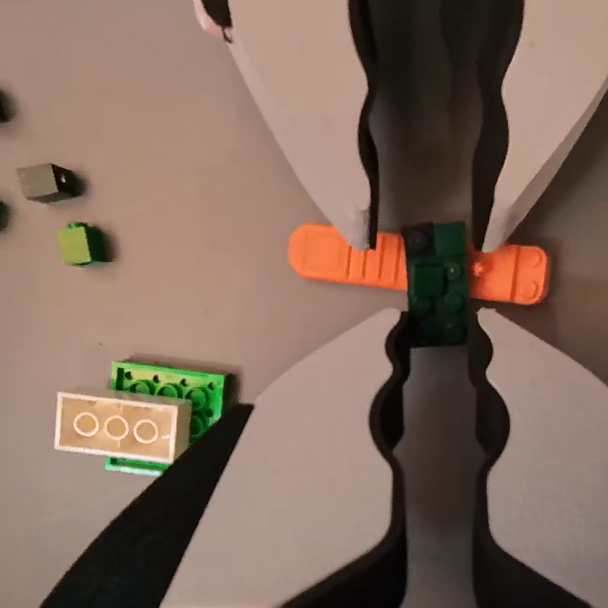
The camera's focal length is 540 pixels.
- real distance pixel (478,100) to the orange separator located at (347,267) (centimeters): 6.0
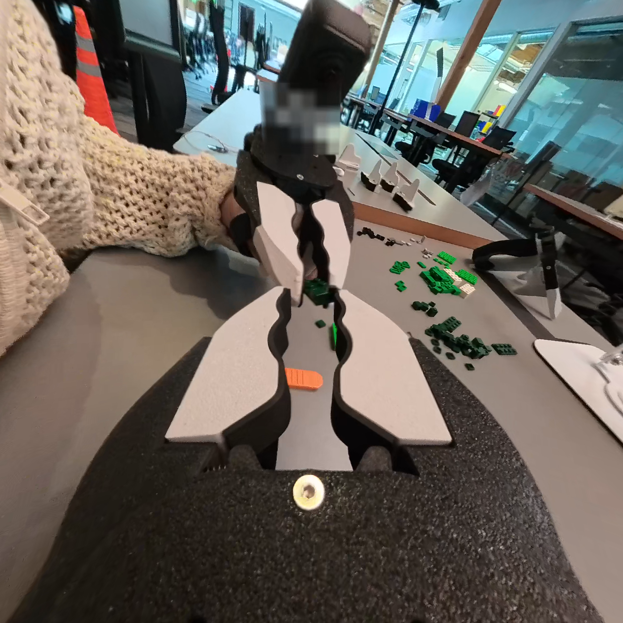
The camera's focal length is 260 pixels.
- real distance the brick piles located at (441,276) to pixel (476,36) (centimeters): 526.7
